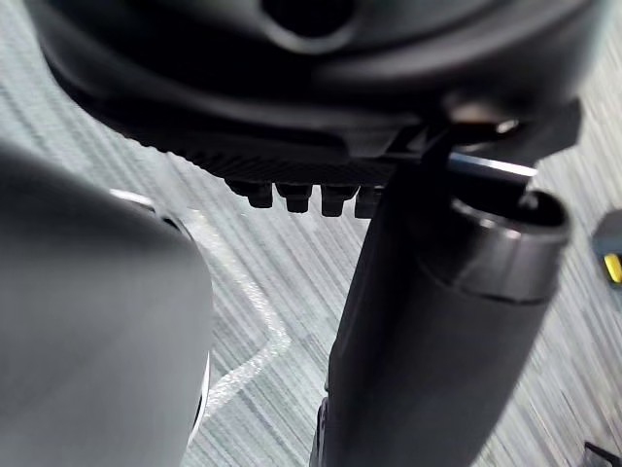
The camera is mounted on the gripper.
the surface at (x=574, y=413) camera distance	97cm.
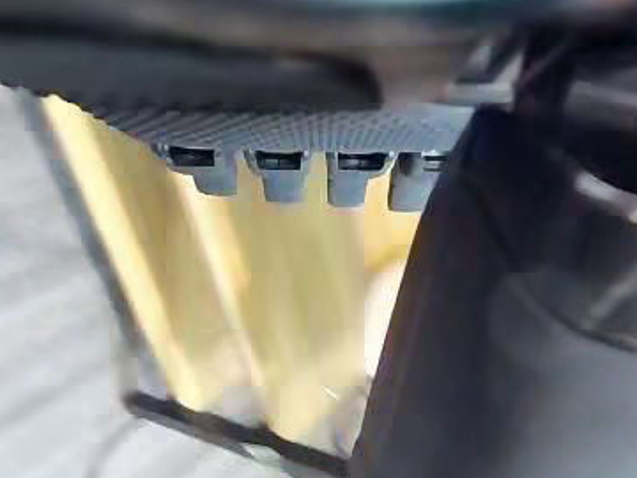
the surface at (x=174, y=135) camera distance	8cm.
